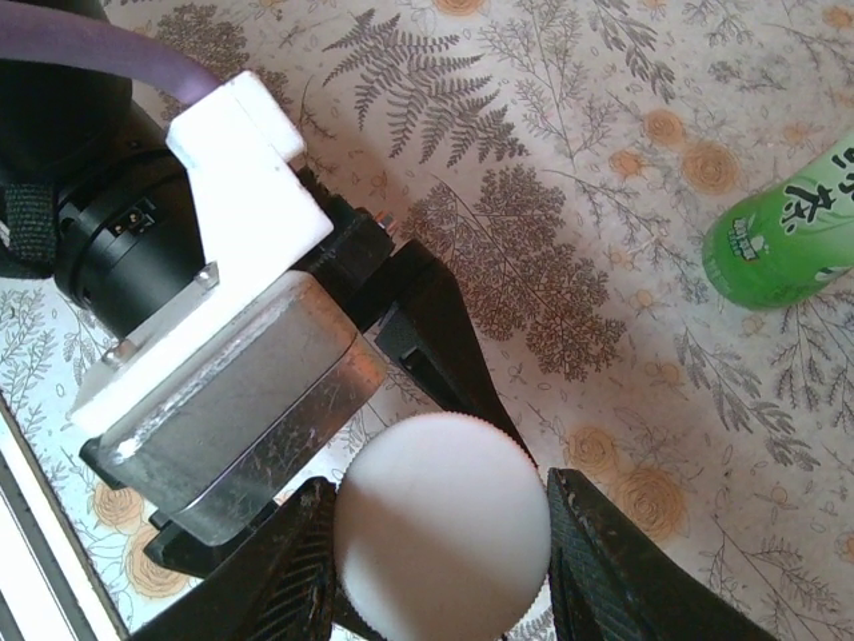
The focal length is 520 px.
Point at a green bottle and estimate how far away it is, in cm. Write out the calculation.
Location: (781, 227)
Edges: (770, 188), (830, 282)
Size in pixels = sqrt((830 - 770)^2 + (282 - 188)^2) = 112 px
Real size ≈ 5.6 cm
Depth = focal length * real size / size in pixels = 520 * 5.6 / 112 = 26.0 cm
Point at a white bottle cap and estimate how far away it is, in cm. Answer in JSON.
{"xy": [441, 528], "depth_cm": 8.7}
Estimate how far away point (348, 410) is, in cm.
8.6
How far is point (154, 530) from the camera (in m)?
0.279
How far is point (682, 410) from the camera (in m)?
0.301
